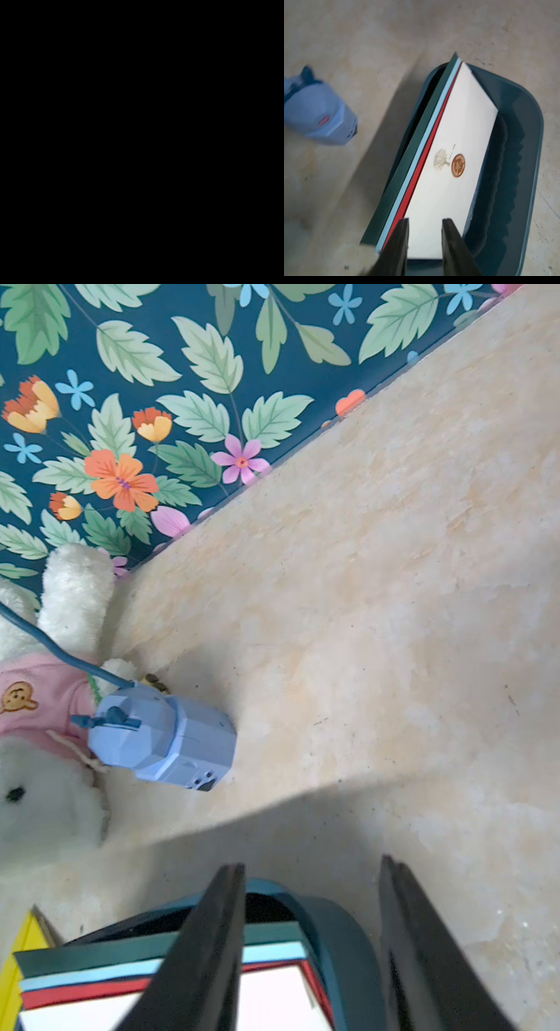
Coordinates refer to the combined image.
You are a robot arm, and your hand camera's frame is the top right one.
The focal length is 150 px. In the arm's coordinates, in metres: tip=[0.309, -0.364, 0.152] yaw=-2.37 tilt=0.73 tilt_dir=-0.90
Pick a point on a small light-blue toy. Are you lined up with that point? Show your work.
Small light-blue toy: pixel (310, 117)
Where the gripper would land if it went straight down: (422, 208)
Offset right in the picture ≈ -0.113 m
Offset up in the picture ≈ 0.083 m
Picture right, in the arm's axes = (cos(yaw), sin(yaw)) = (cos(-2.37), sin(-2.37)) = (-0.717, -0.697)
Picture up, in the arm's axes = (-sin(yaw), cos(yaw)) = (0.697, -0.717)
Move = offset right · picture right + offset up · picture up = -0.113 · (-0.717, -0.697) + 0.083 · (0.697, -0.717) = (0.139, 0.019) m
New position = tip + move = (0.309, -0.364) + (0.139, 0.019) = (0.448, -0.345) m
Distance to move = √(0.139² + 0.019²) = 0.140 m
Lined up (within 0.02 m)? 0.140 ≥ 0.02, so no
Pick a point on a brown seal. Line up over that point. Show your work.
Brown seal: pixel (458, 165)
Where the gripper would land if it went straight down: (422, 208)
Offset right in the picture ≈ 0.047 m
Offset up in the picture ≈ 0.043 m
Picture right, in the arm's axes = (cos(yaw), sin(yaw)) = (cos(-2.37), sin(-2.37)) = (-0.717, -0.697)
Picture up, in the arm's axes = (-sin(yaw), cos(yaw)) = (0.697, -0.717)
Move = offset right · picture right + offset up · picture up = 0.047 · (-0.717, -0.697) + 0.043 · (0.697, -0.717) = (-0.004, -0.064) m
New position = tip + move = (0.309, -0.364) + (-0.004, -0.064) = (0.305, -0.428) m
Distance to move = √((-0.004)² + (-0.064)²) = 0.064 m
Lined up before the move (within 0.02 m)? 0.064 ≥ 0.02, so no
